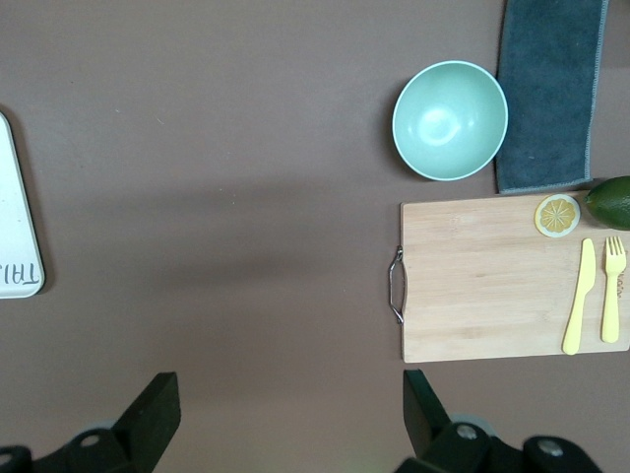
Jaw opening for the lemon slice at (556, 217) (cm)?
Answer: approximately 6.0 cm
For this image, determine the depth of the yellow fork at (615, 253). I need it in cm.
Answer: approximately 51.1 cm
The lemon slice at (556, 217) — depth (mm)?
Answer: approximately 502 mm
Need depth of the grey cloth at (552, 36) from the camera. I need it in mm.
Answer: approximately 458 mm
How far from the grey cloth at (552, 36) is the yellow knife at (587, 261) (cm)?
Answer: approximately 29.5 cm
